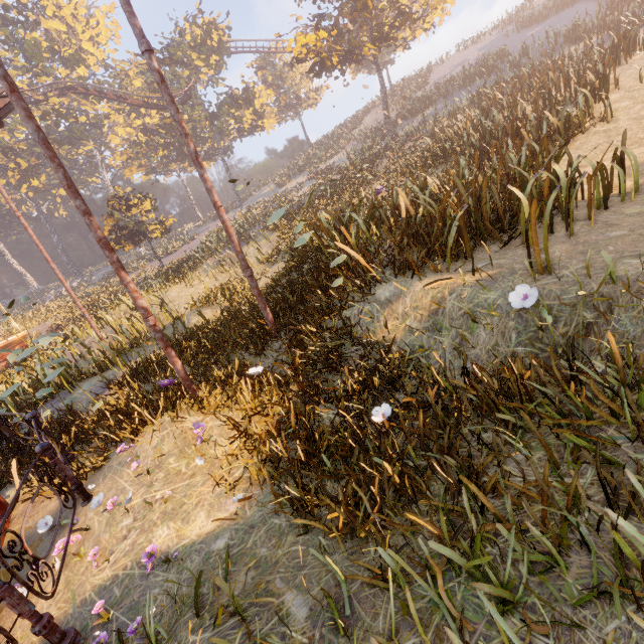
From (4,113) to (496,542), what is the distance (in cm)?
1859

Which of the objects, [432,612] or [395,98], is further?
[395,98]

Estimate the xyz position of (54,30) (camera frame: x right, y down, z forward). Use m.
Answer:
(-31.04, -33.84, 37.41)

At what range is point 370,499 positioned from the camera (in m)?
2.83

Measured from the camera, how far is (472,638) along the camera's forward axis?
141cm

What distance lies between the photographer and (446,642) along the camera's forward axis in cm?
144

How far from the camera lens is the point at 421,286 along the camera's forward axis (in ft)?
15.1

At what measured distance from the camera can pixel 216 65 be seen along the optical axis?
37.4 meters

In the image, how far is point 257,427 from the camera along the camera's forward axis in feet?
14.3

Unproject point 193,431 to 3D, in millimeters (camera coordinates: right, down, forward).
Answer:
(-1763, 1501, 4426)

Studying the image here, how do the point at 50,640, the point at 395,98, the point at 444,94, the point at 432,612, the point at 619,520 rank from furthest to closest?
the point at 395,98 → the point at 444,94 → the point at 50,640 → the point at 432,612 → the point at 619,520

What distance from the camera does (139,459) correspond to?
15.4 ft

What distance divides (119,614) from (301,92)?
5748cm

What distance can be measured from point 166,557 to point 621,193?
25.5 ft

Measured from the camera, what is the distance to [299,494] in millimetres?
3146

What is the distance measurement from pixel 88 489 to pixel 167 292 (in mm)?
15711

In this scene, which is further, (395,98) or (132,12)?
(395,98)

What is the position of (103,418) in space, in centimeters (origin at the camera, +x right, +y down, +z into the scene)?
(-478, 210, 703)

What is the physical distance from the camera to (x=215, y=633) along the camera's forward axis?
6.69 feet

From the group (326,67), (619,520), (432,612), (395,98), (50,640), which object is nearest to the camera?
(619,520)

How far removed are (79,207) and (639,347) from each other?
684 cm

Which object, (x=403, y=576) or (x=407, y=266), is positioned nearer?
(x=403, y=576)

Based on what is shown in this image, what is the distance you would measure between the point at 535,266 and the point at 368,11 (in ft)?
81.1
